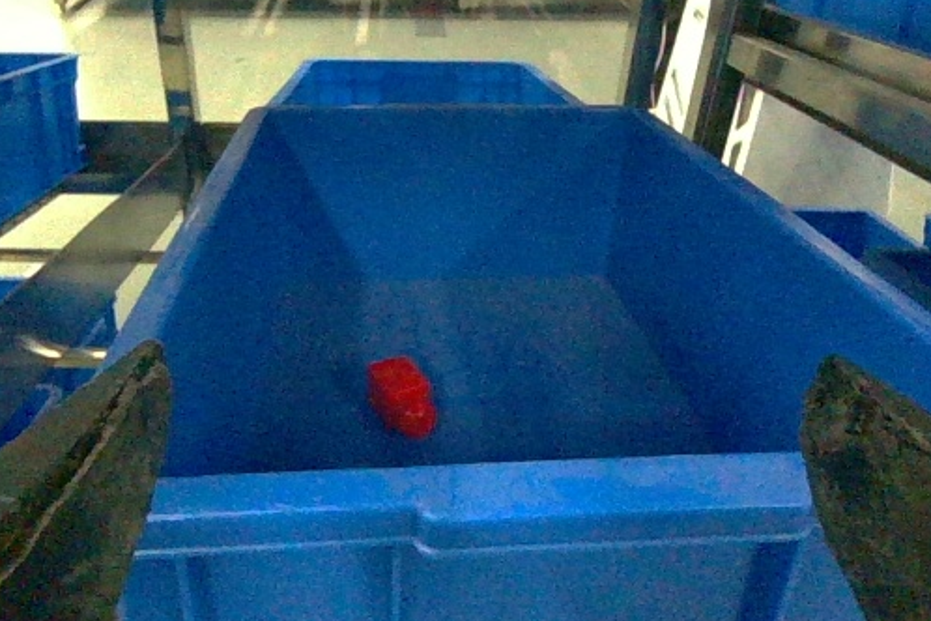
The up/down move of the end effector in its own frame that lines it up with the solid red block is 29.1cm down.
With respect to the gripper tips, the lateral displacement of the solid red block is 2.5cm to the left.
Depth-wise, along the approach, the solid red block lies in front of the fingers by 29.3cm.
